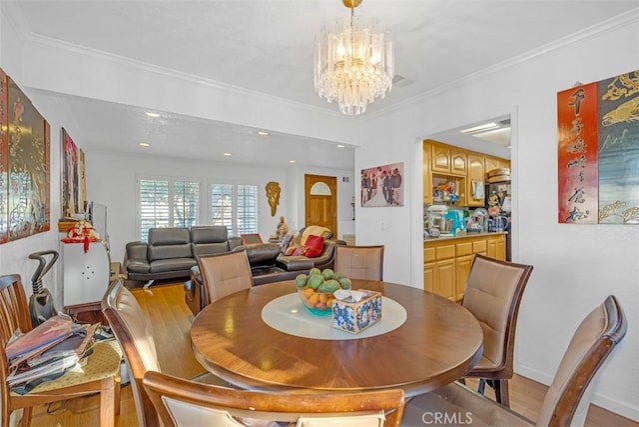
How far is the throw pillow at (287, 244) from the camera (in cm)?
513.1
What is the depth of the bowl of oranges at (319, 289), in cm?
149.0
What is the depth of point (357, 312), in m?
1.286
